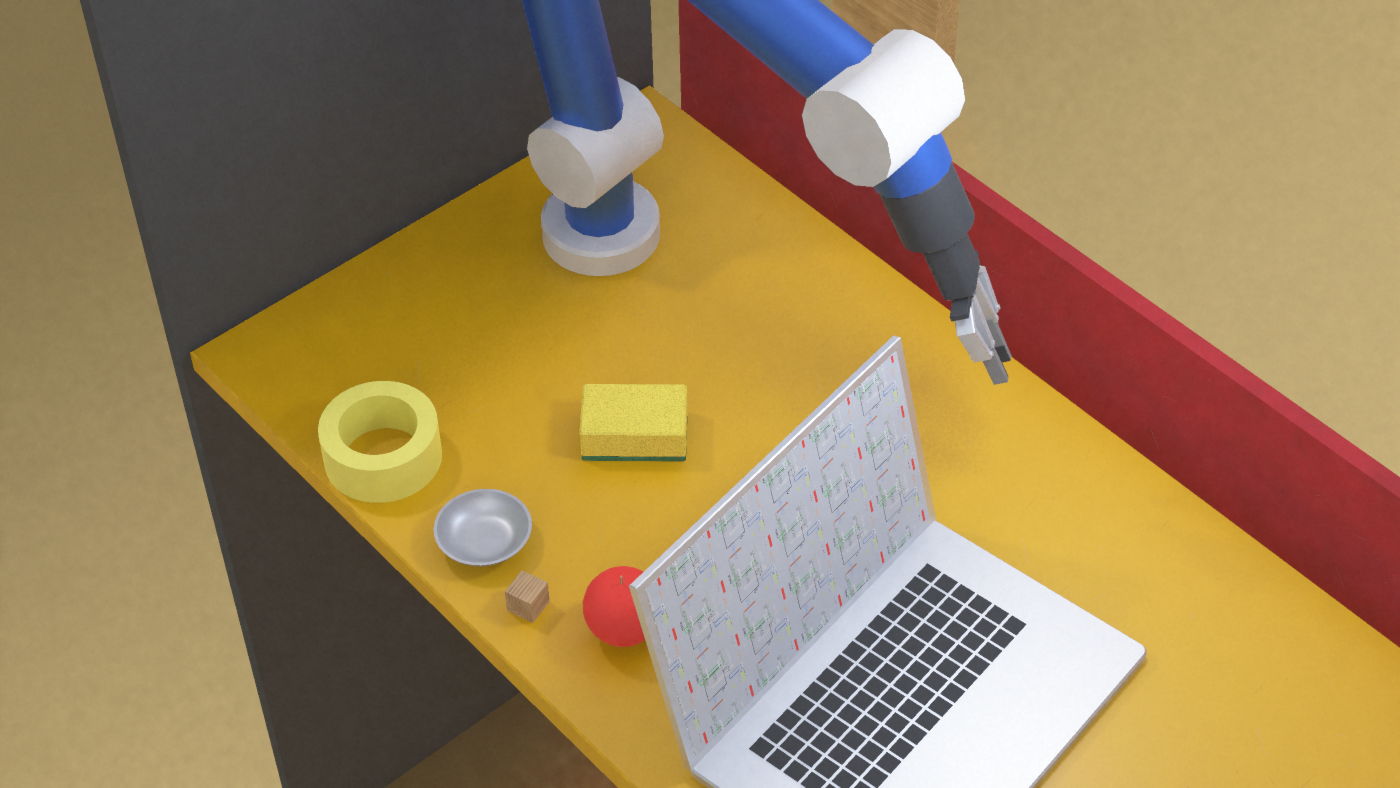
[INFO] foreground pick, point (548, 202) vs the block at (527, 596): block at (527, 596)
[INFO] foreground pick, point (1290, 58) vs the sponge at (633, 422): sponge at (633, 422)
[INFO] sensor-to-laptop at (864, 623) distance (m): 2.21
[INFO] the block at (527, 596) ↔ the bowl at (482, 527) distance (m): 0.11
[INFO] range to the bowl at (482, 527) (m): 2.30
